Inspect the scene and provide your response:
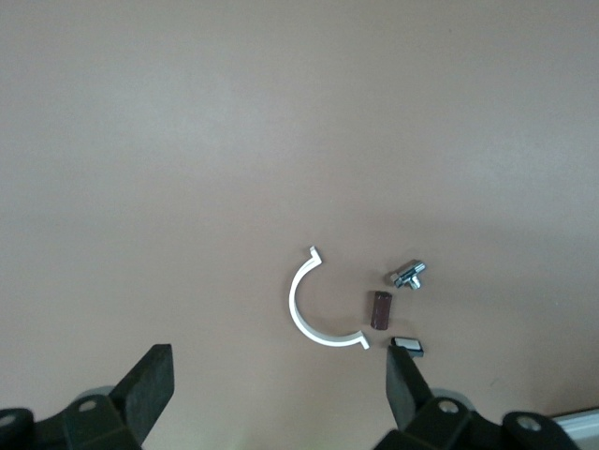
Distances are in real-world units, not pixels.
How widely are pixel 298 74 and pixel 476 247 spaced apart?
16.08 inches

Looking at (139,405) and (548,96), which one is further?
(548,96)

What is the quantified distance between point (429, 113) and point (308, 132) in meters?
0.19

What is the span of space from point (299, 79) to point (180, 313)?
451mm

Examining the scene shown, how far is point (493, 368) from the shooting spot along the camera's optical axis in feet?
2.11

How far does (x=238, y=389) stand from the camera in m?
0.67

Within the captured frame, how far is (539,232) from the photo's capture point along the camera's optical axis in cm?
59.9

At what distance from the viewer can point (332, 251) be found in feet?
2.03

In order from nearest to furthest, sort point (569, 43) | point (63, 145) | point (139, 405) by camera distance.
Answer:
point (139, 405) → point (569, 43) → point (63, 145)

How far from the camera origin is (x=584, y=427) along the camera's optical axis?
0.63m

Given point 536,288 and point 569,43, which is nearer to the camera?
point 569,43

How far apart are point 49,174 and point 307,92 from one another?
461 mm

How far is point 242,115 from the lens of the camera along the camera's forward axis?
23.09 inches

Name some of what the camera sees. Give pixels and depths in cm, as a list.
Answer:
- white curved clip (293, 307): 61.8 cm

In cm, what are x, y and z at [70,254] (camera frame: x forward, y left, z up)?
(63.8, 41.1, -4.5)

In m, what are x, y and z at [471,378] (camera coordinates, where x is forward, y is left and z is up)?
(0.649, -0.304, -0.269)

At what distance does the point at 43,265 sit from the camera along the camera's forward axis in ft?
2.11

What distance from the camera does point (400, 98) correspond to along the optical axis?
57.3cm
